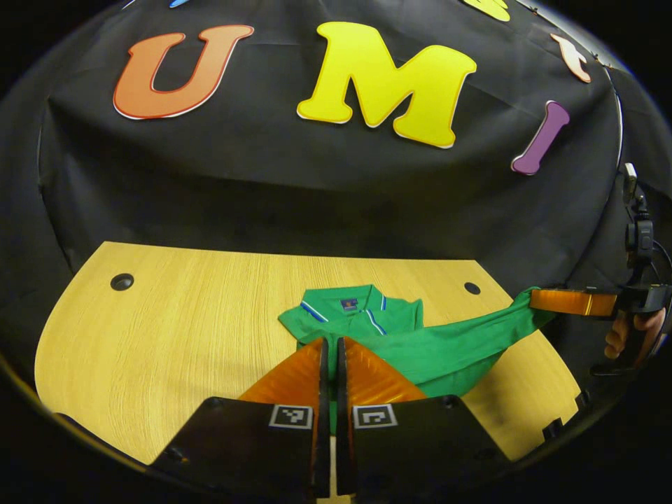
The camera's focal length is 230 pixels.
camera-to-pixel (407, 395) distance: 7 cm
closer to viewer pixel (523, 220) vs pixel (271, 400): pixel (271, 400)
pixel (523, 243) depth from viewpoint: 46 cm
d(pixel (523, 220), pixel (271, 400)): 66 cm
